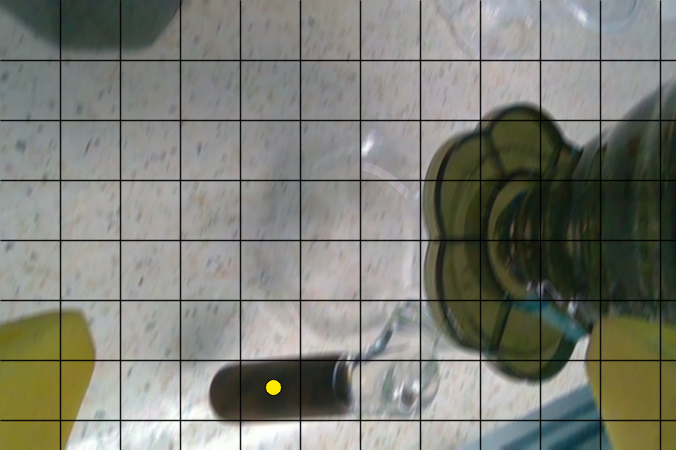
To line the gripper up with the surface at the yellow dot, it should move 0.02 m left and 0.08 m down.
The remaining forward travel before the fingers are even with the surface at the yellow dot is 0.05 m.
